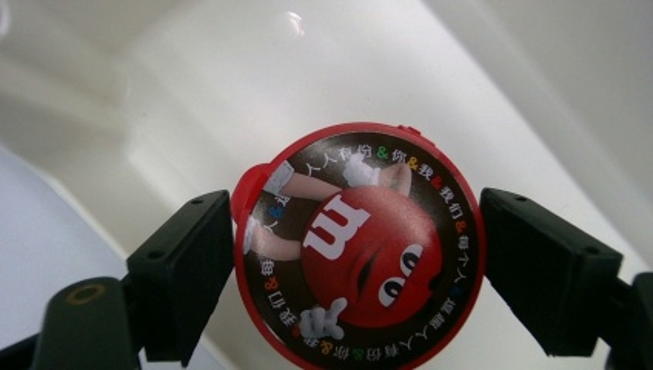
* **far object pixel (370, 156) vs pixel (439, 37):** pixel (439, 37)
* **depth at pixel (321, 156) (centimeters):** 8.2
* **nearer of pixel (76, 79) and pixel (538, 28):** pixel (76, 79)
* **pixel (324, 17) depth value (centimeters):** 16.4
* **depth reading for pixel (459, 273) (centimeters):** 8.4
